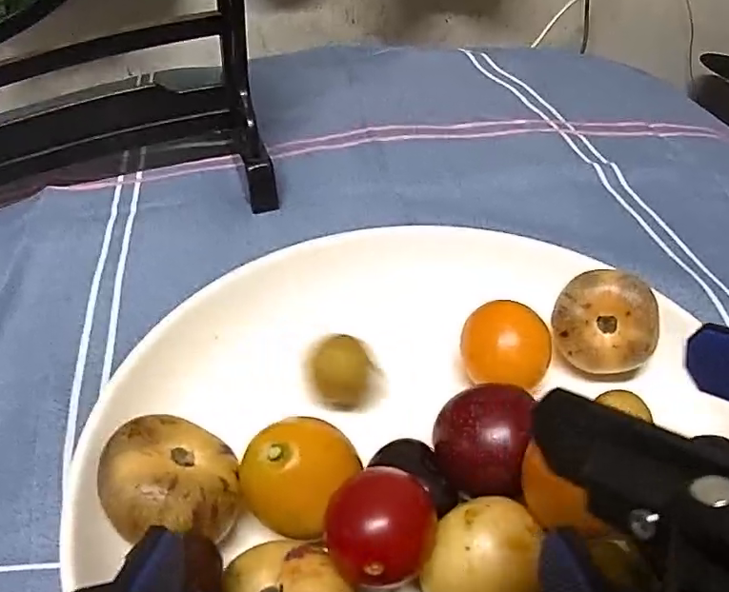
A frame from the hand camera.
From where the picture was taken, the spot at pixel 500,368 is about 20.8 cm away.
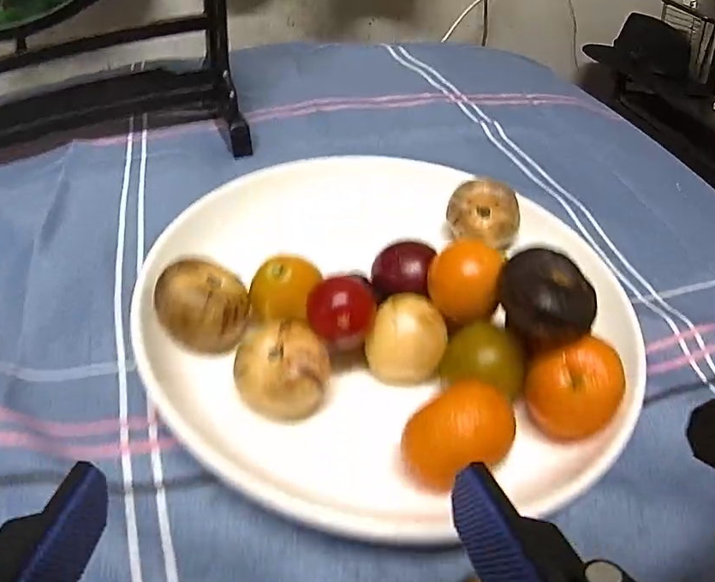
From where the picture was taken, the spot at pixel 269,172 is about 32.1 cm away.
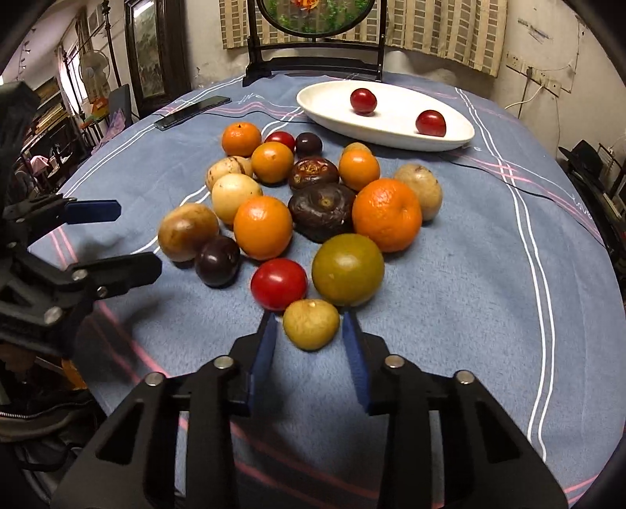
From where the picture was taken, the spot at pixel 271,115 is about 31.2 cm away.
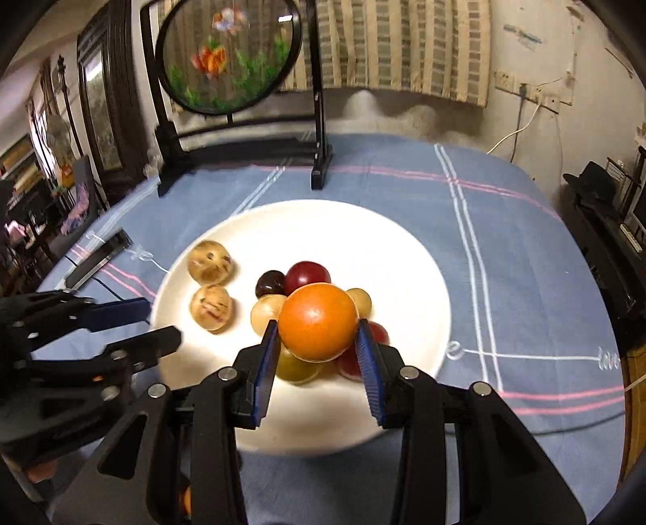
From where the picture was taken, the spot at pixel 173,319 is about 19.5 cm away.
